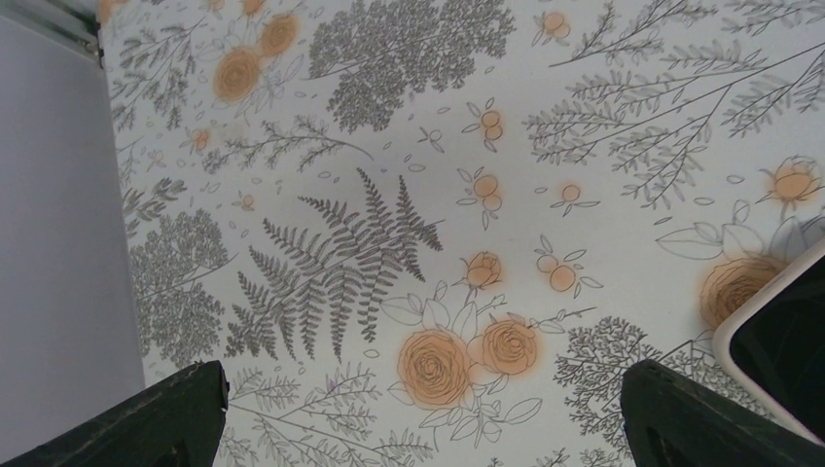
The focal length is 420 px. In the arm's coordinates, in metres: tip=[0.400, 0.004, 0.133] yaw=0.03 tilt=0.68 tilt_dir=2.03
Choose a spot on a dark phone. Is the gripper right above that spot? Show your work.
Dark phone: at (777, 342)
Spot straight below the gripper: (502, 340)
Error right in the image ≈ 0.109 m
Error up in the image ≈ 0.001 m
Image right, in the arm's axes = (cos(yaw), sin(yaw)) = (cos(0.03), sin(0.03)) = (1.000, 0.030)
Image up, in the arm's axes = (-sin(yaw), cos(yaw)) = (-0.030, 1.000)
Move = error right × image right + error up × image up = 0.109 × (1.000, 0.030) + 0.001 × (-0.030, 1.000) = (0.109, 0.004) m
Target = tip + move = (0.400, 0.004) + (0.109, 0.004) = (0.509, 0.008) m
Length of the move = √(0.109² + 0.004²) = 0.109 m
Lined up (within 0.02 m)? 0.109 ≥ 0.02, so no
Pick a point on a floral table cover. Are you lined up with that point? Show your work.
Floral table cover: at (468, 195)
Spot straight below the gripper: (502, 340)
Error right in the image ≈ -0.014 m
Error up in the image ≈ 0.075 m
Image right, in the arm's axes = (cos(yaw), sin(yaw)) = (cos(0.03), sin(0.03)) = (1.000, 0.030)
Image up, in the arm's axes = (-sin(yaw), cos(yaw)) = (-0.030, 1.000)
Move = error right × image right + error up × image up = -0.014 × (1.000, 0.030) + 0.075 × (-0.030, 1.000) = (-0.016, 0.075) m
Target = tip + move = (0.400, 0.004) + (-0.016, 0.075) = (0.384, 0.079) m
Length of the move = √((-0.016)² + 0.075²) = 0.077 m
Lined up (within 0.02 m)? 0.077 ≥ 0.02, so no
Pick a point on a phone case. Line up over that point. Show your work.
Phone case: at (729, 323)
Spot straight below the gripper: (502, 340)
Error right in the image ≈ 0.094 m
Error up in the image ≈ 0.008 m
Image right, in the arm's axes = (cos(yaw), sin(yaw)) = (cos(0.03), sin(0.03)) = (1.000, 0.030)
Image up, in the arm's axes = (-sin(yaw), cos(yaw)) = (-0.030, 1.000)
Move = error right × image right + error up × image up = 0.094 × (1.000, 0.030) + 0.008 × (-0.030, 1.000) = (0.094, 0.011) m
Target = tip + move = (0.400, 0.004) + (0.094, 0.011) = (0.494, 0.015) m
Length of the move = √(0.094² + 0.011²) = 0.095 m
Lined up before moving (within 0.02 m)? 0.095 ≥ 0.02, so no
